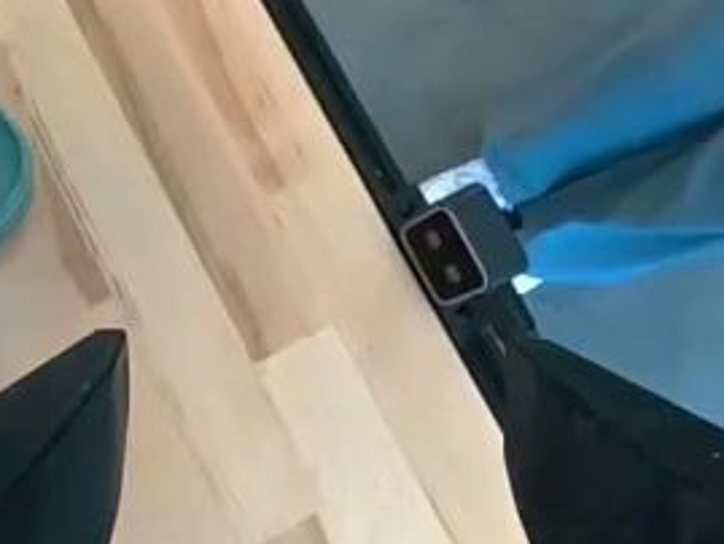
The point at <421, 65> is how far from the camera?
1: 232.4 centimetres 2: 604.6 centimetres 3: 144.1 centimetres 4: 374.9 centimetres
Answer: 3: 144.1 centimetres
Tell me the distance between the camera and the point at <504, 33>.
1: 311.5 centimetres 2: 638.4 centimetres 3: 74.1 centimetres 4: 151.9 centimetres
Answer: 4: 151.9 centimetres
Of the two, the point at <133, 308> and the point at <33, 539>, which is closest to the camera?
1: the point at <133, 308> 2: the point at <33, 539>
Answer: 2: the point at <33, 539>
